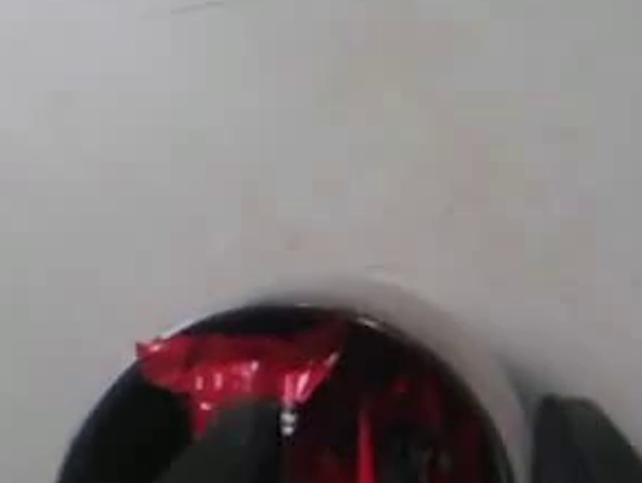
> Which lies at a shorter distance from the camera: the surface at (319, 346) or the surface at (357, 98)?
surface at (319, 346)
> In three-dimensional space, how far apart are the surface at (319, 346) and the surface at (384, 47)? Use inches. Digits only.
3.8
> How far from the camera would you say the surface at (519, 404) is? Use inches. Digits only.
8.6
> How much distance separates the camera from the surface at (636, 78)? Use inches. Digits only.
8.8
> what is distance of the surface at (38, 189) to the camera
Use inches. Digits only.
9.6
> Tell me how far into the scene the surface at (384, 47) sits, measured from the camera. Use inches. Digits only.
9.2
